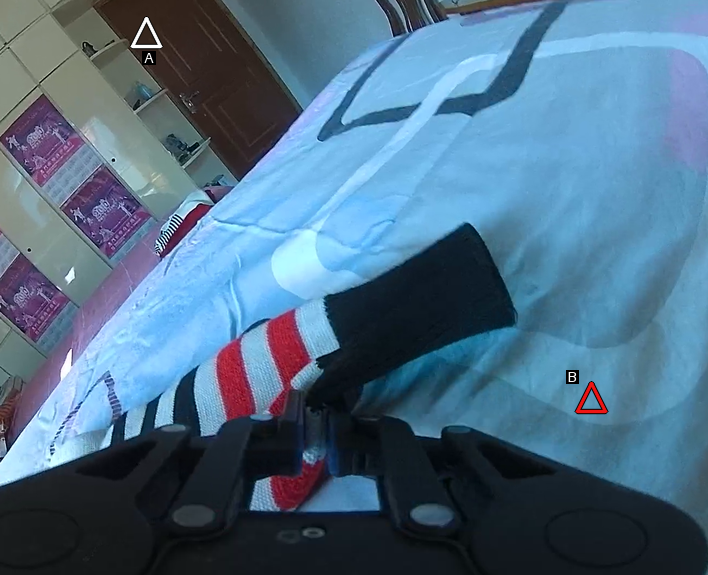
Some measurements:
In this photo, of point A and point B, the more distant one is point A.
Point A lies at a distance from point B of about 3.35 m.
